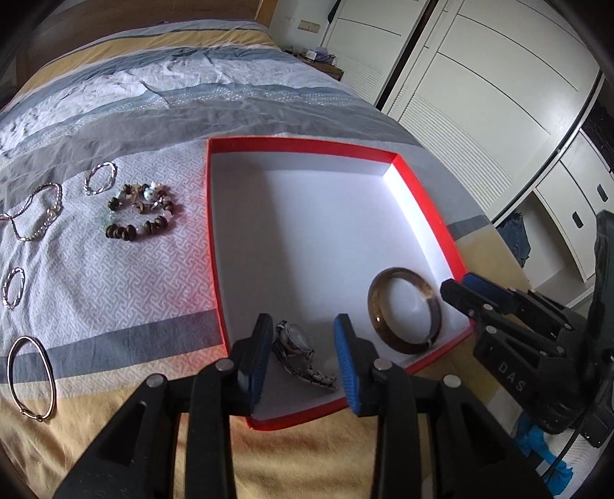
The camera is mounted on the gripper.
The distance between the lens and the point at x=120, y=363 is 10.0 cm.
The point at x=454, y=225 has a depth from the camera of 27.2 cm.
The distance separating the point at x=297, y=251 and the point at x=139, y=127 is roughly 26.6 cm.
